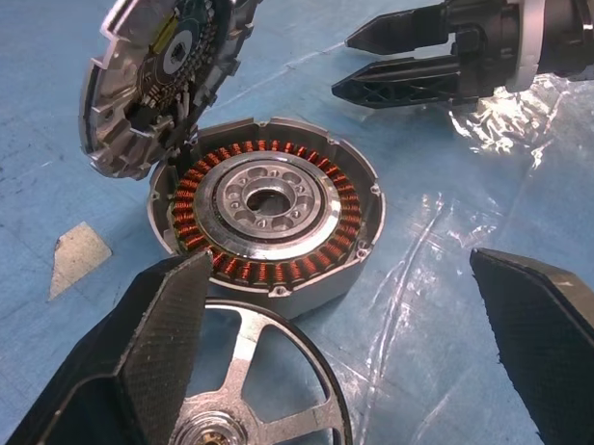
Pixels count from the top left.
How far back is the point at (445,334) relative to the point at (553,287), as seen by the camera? approximately 89 mm
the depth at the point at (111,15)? approximately 81 mm
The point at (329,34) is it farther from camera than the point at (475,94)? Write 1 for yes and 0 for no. 1
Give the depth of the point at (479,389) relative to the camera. approximately 146 mm
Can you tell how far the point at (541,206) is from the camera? approximately 218 mm
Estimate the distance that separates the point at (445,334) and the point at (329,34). approximately 260 mm
